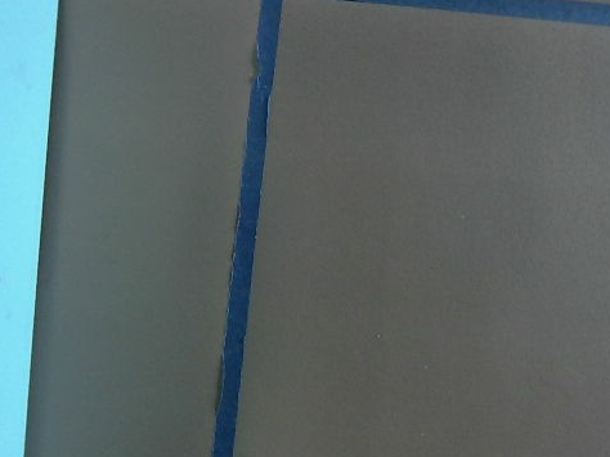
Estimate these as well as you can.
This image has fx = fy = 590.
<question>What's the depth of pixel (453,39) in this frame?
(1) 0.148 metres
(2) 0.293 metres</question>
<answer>2</answer>
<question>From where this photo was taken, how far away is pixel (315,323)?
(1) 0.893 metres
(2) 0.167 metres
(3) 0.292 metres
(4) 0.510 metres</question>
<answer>3</answer>
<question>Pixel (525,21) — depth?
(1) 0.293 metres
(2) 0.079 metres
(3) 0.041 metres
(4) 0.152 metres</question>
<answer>1</answer>
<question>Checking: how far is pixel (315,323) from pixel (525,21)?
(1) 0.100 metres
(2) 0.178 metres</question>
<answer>2</answer>
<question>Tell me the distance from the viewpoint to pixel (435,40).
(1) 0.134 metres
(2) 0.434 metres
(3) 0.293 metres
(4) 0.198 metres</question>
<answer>3</answer>
